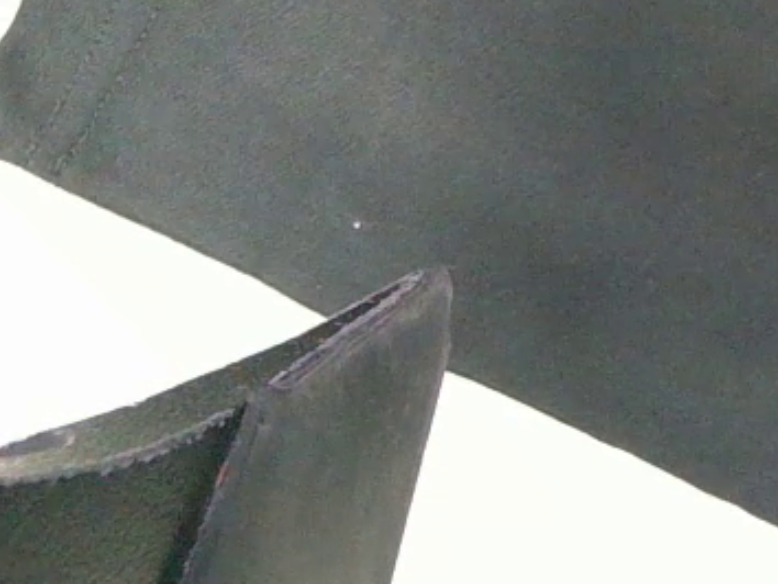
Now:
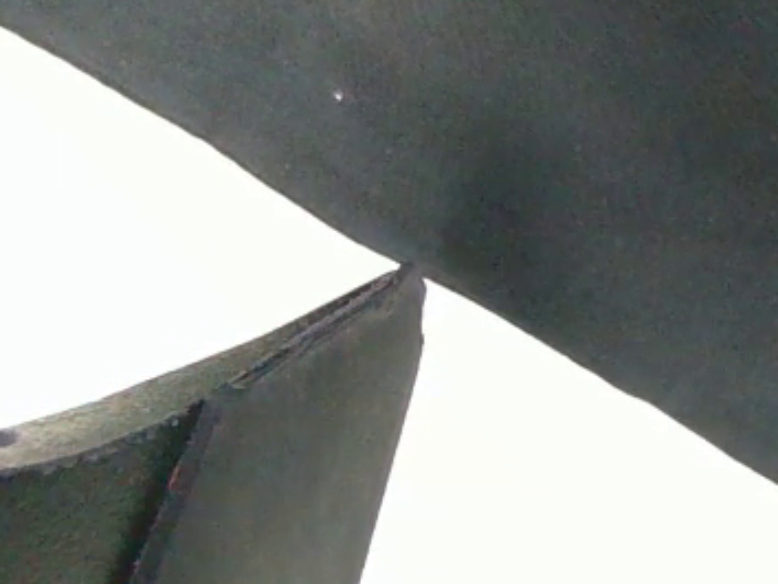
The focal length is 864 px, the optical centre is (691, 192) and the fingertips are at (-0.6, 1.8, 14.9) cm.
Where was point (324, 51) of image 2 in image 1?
[346, 194]
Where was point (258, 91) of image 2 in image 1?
[295, 230]
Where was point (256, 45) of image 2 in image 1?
[292, 194]
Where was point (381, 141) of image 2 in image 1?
[391, 255]
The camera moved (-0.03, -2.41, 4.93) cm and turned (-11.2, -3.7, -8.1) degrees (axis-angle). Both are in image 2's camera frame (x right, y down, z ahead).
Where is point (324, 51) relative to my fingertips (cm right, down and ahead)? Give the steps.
Match in image 1: (346, 194)
Lens distortion: small
With the camera's turn undone = (346, 194) rotated by (11.2, 3.7, 8.1) degrees = (417, -20)
Parallax in x = 417 - 324 = 93 px
Pixels from centre = 417 - 691 = -274 px
Depth = (focal length × move right - pixels from centre × move ahead) / parallax = (864 × (-0.03) - (-274) × 4.93) / 93 = (-25.92 - (-1350.82)) / 93 = 1324.9 / 93 = 14.2 cm
Right of the camera = (x - centre x) × depth / focal length = (324 - 691) × 14.2 / 864 = -6.0 cm
Down from the camera = (y - centre y) × depth / focal length = (51 - 192) × 14.2 / 864 = -2.3 cm
Offset = (right, down, depth) - fingertips = (-6.0, -2.3, 14.2) - (-0.6, 1.8, 14.9) = (-5.4, -4.1, -0.7) cm
Between the fingers? no
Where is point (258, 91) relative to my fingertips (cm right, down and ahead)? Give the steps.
Match in image 1: (295, 230)
Lens distortion: small
With the camera's turn undone = (295, 230) rotated by (11.2, 3.7, 8.1) degrees = (365, 10)
Parallax in x = 365 - 258 = 107 px
Pixels from centre = 365 - 691 = -326 px
Depth = (focal length × move right - pixels from centre × move ahead) / parallax = (864 × (-0.03) - (-326) × 4.93) / 107 = (-25.92 - (-1607.18)) / 107 = 1581.26 / 107 = 14.8 cm
Right of the camera = (x - centre x) × depth / focal length = (258 - 691) × 14.8 / 864 = -7.4 cm
Down from the camera = (y - centre y) × depth / focal length = (91 - 192) × 14.8 / 864 = -1.7 cm
Offset = (right, down, depth) - fingertips = (-7.4, -1.7, 14.8) - (-0.6, 1.8, 14.9) = (-6.8, -3.5, -0.1) cm
Between the fingers? no
